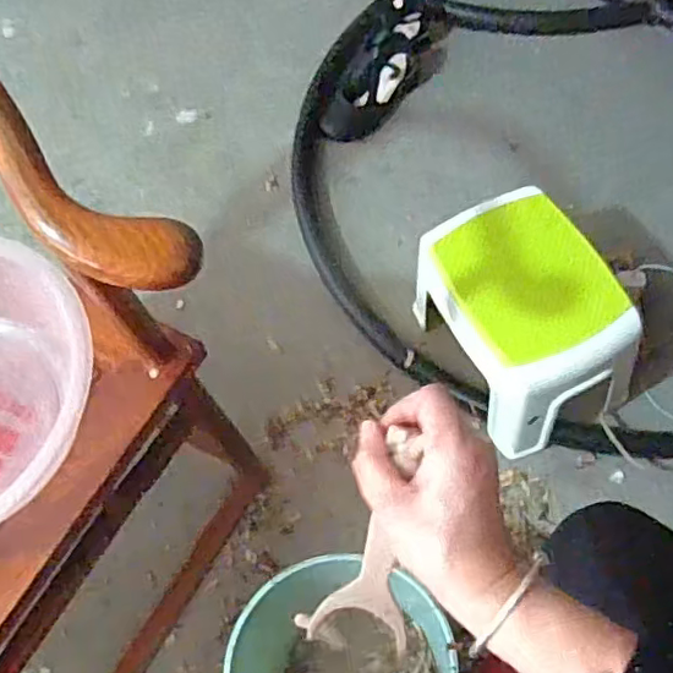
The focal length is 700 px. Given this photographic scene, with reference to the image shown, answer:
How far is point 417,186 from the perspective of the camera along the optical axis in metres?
1.29

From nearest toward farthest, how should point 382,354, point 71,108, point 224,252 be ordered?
1. point 382,354
2. point 224,252
3. point 71,108

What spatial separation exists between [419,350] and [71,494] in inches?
23.82

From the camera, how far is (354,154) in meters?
1.31

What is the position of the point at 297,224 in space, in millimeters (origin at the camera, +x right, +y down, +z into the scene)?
(-54, -178, 1241)

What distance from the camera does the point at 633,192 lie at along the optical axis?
1246mm

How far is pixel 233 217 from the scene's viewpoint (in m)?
1.28

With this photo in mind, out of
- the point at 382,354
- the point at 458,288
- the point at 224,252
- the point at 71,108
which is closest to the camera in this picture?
the point at 458,288

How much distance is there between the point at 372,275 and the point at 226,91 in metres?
0.51

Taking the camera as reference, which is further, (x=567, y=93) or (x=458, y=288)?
(x=567, y=93)

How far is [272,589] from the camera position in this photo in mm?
707

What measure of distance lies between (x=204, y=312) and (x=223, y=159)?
12.43 inches

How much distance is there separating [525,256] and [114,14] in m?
1.09

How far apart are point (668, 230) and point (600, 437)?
0.47 m

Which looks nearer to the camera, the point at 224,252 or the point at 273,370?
the point at 273,370

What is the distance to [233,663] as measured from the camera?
67.6cm

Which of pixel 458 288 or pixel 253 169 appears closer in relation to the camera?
pixel 458 288

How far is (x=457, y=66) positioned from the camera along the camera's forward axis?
1382 millimetres

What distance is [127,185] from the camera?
4.333ft

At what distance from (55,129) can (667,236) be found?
1.12 metres

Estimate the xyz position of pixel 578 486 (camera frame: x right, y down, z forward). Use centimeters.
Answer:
(36.0, 22.5, 97.0)

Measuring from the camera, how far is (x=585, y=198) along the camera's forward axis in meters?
1.26

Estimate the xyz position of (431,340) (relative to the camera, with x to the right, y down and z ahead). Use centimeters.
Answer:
(15.8, 1.6, 110.1)
